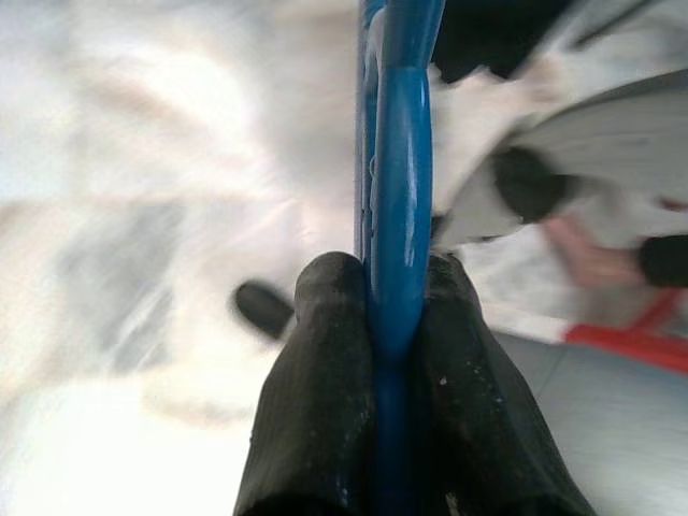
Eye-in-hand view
In camera coordinates, the spot at (22, 402) has a depth of 0.549 m.
By my estimate, the spot at (268, 291) is 0.647 m from the camera.
Along the camera's viewing axis, the spot at (401, 202) is 0.067 m out.
In the depth comparison of the spot at (424, 225) and the spot at (32, 440), the closer one is the spot at (424, 225).
The nearer to the camera, of the spot at (521, 184) and the spot at (469, 290), is the spot at (469, 290).
The vector from the spot at (32, 440) to the spot at (469, 290) has a length of 0.678 m.
